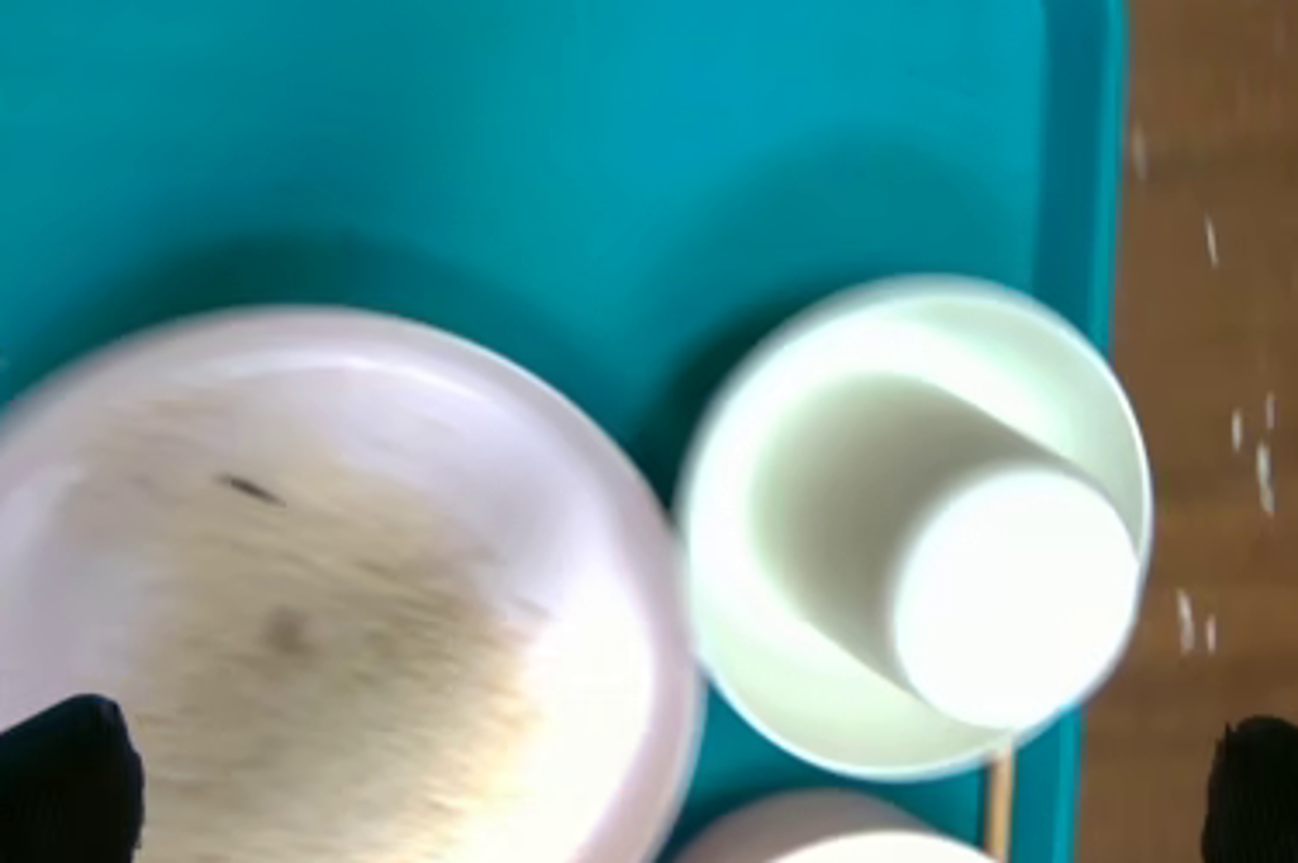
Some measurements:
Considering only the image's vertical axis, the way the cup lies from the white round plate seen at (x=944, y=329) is down.
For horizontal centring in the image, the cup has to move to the left.
